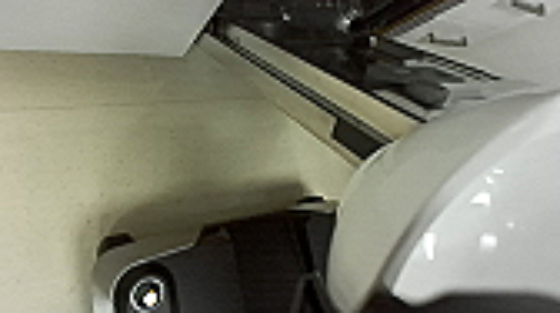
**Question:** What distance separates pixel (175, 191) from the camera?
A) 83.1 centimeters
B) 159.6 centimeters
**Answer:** A) 83.1 centimeters

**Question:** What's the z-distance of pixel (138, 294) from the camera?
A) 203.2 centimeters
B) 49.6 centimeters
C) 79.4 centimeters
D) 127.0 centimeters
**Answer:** B) 49.6 centimeters

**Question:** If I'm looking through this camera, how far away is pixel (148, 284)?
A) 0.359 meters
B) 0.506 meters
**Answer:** B) 0.506 meters

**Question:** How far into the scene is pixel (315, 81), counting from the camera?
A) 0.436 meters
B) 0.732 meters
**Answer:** A) 0.436 meters

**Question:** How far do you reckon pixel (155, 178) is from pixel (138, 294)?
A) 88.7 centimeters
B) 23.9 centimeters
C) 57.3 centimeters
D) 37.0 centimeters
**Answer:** D) 37.0 centimeters

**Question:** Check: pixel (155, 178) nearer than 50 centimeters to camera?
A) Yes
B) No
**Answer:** B) No

